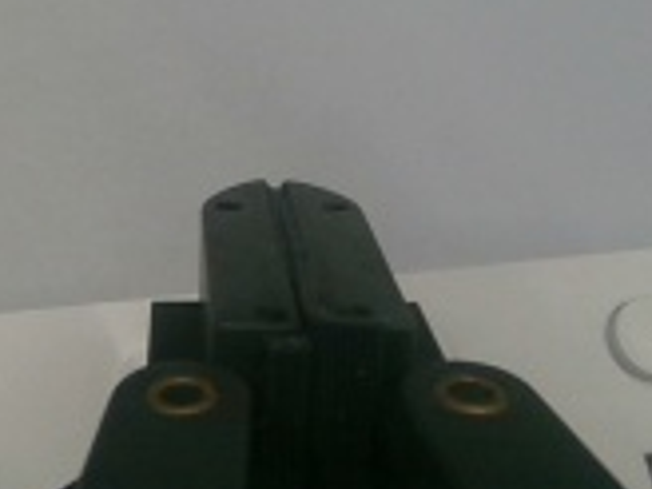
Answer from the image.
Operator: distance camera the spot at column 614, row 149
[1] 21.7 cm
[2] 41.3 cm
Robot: 1
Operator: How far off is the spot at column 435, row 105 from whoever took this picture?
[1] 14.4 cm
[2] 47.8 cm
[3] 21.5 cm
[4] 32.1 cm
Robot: 3
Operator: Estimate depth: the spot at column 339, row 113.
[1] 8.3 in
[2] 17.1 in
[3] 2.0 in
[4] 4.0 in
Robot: 1
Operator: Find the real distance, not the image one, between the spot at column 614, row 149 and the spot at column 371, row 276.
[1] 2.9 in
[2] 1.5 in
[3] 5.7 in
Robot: 3
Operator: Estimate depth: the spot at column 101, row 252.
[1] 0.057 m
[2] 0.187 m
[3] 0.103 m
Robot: 2
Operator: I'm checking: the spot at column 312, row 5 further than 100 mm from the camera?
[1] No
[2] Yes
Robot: 2
